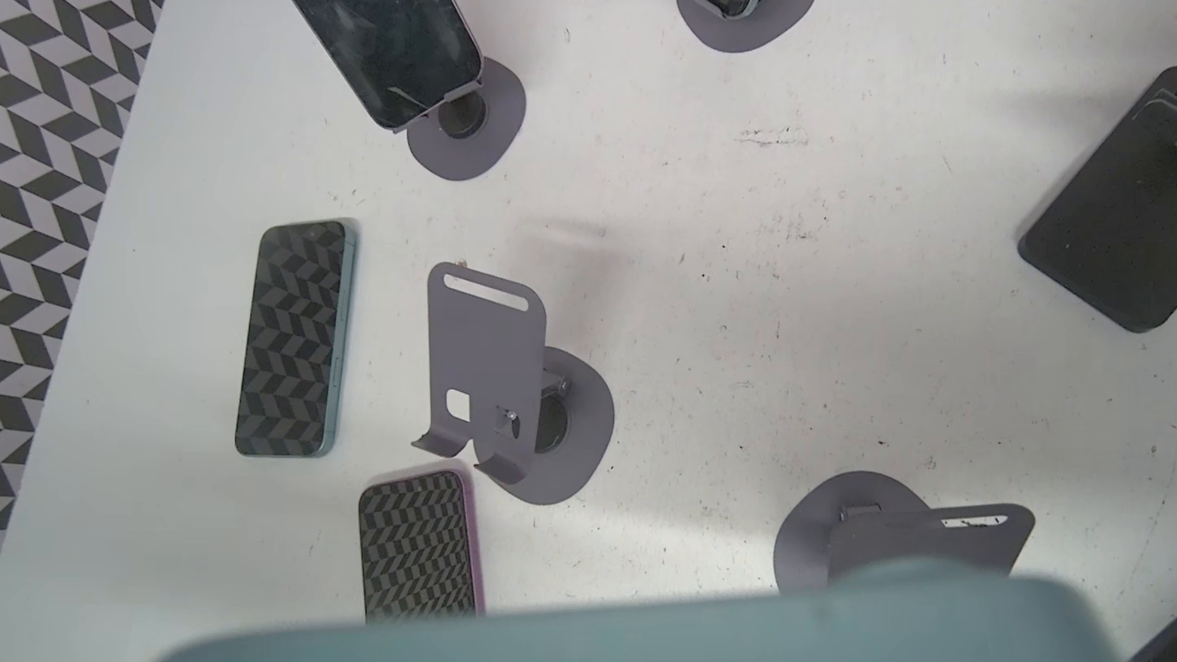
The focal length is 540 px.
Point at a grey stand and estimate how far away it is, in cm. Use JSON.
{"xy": [536, 377], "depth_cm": 24.3}
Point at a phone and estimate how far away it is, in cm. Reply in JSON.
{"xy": [298, 316], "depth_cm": 36.8}
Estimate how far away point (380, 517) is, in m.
0.33
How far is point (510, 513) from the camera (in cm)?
31.8
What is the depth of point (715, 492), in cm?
29.5
